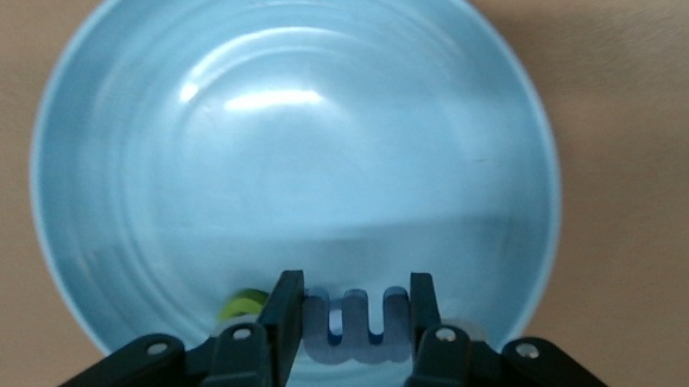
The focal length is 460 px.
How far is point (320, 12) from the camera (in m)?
0.178
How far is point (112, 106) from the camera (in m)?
0.183
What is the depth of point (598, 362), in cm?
20.7
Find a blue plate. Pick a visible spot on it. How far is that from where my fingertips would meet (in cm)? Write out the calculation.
Where the fingertips would meet: at (355, 314), depth ≈ 16.4 cm
Blue plate: at (283, 100), depth ≈ 18.8 cm
Ahead = object depth - fingertip depth = 18.8 - 16.4 = 2.4 cm
Right of the fingertips ≈ -3.1 cm
Down from the fingertips ≈ -7.9 cm
Distance = sqrt(ahead^2 + right^2 + down^2) = sqrt(2.4^2 + (-3.1)^2 + (-7.9)^2) = 8.8 cm
